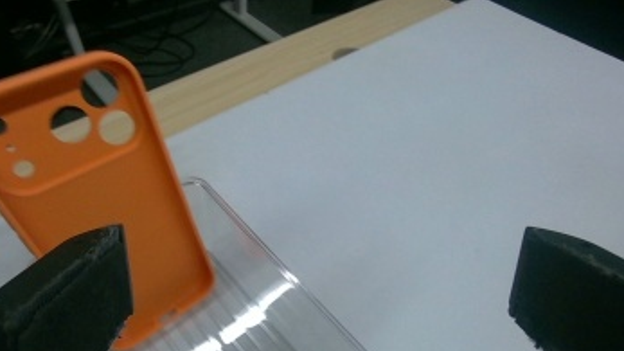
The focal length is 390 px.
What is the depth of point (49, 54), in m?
1.521
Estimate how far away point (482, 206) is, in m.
0.324
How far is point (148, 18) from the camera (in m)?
1.742
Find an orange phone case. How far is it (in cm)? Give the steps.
Location: (85, 182)
Edges: (23, 238), (161, 137)
Size in pixels = √((161 - 23)² + (238 - 137)²) = 171 px
Real size ≈ 7.7 cm
Distance = focal length × real size / size in pixels = 390 × 7.7 / 171 = 17.6 cm
